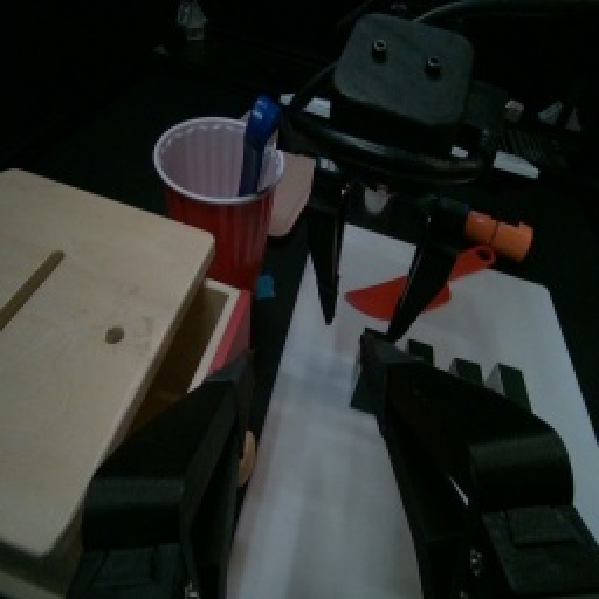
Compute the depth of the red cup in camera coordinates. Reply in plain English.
Its depth is about 0.300 metres.
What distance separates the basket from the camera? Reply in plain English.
I can't tell, because I don't see any basket.
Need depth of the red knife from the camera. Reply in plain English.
It's about 0.224 metres away.
